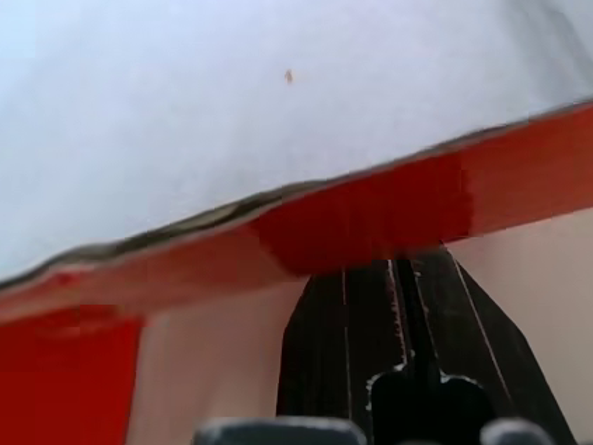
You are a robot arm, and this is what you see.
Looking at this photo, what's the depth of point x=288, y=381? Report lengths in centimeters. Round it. 6 centimeters
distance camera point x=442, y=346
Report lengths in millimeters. 63 millimeters
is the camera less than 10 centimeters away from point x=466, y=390 Yep
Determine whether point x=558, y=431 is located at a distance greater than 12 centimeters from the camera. Nope
